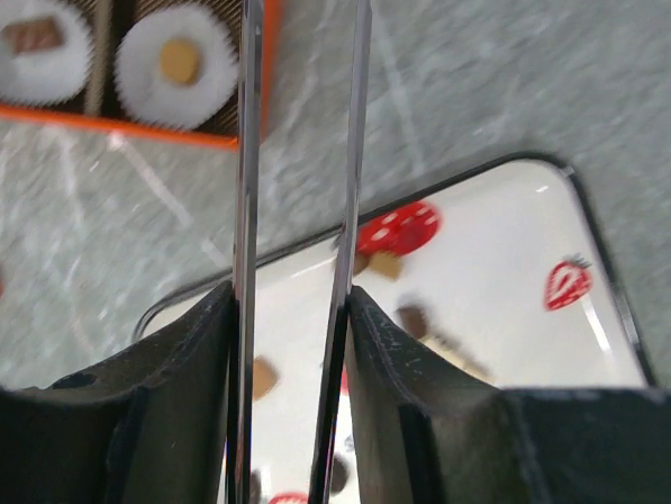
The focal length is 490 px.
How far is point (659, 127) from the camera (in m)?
0.35
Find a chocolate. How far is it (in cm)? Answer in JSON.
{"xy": [32, 36], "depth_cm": 33.8}
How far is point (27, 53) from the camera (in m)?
0.34
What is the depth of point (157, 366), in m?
0.08
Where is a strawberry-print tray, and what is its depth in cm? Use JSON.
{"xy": [508, 279], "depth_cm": 36.3}
